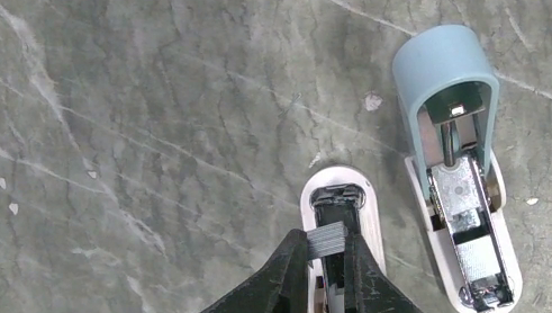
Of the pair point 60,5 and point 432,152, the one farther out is point 60,5.
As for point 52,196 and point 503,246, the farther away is point 52,196.
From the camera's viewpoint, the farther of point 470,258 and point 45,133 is point 45,133.
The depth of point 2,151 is 20.5 cm.
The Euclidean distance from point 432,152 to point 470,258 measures 4.3 cm.
